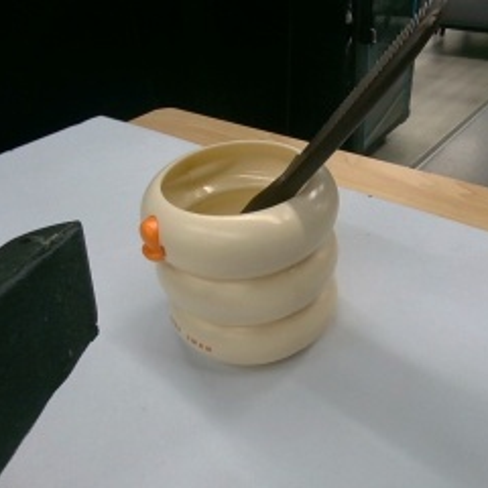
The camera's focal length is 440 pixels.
From this photo, how wide is the cup at pixel (x=242, y=263)? Reply in plain English.
Roughly 0.098 m.
